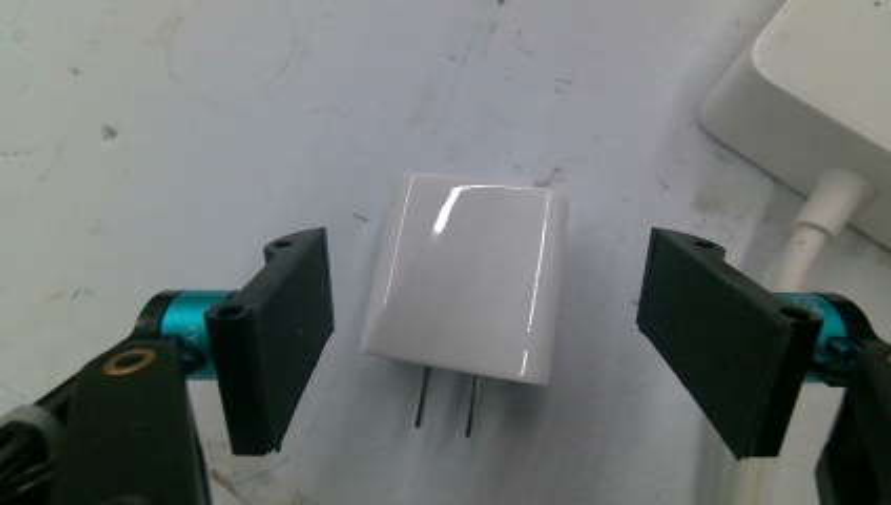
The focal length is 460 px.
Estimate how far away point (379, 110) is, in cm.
15.8
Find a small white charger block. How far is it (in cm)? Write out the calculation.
Position in the image: (463, 278)
Opposite edges: (454, 368), (480, 183)
Size in pixels = √((480 − 454)² + (368 − 183)²) = 187 px
True size ≈ 4.6 cm
Distance from the camera = focal length × true size / size in pixels = 460 × 4.6 / 187 = 11.3 cm
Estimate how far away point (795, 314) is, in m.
0.07
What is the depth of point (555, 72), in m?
0.15
